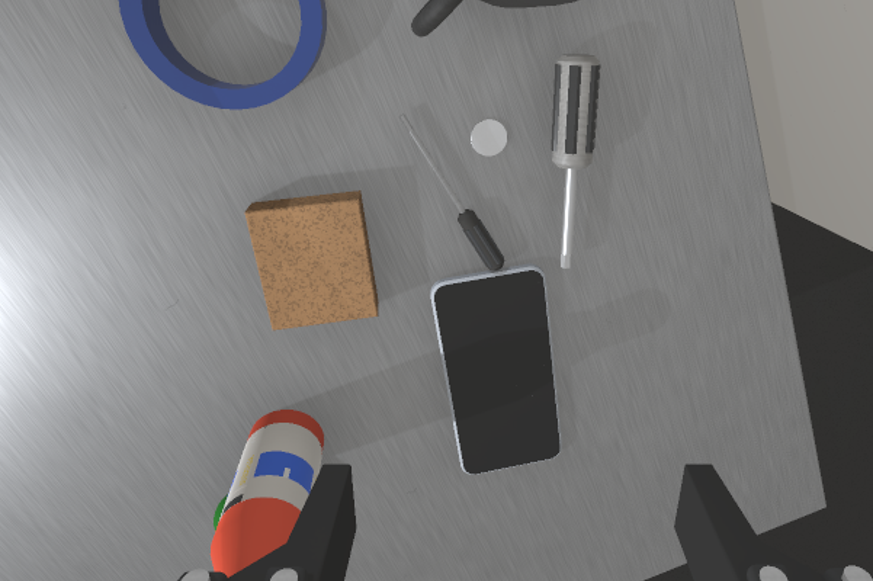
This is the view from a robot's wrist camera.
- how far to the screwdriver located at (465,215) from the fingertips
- 253 mm
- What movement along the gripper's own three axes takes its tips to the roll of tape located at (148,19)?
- Left by 175 mm, up by 96 mm, forward by 226 mm
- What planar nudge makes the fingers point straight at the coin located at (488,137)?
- Left by 2 mm, up by 28 mm
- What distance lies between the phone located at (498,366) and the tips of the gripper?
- 286 mm
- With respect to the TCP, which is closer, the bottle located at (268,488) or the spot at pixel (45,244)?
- The bottle located at (268,488)
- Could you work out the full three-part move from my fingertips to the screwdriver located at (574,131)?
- Right by 47 mm, up by 35 mm, forward by 246 mm
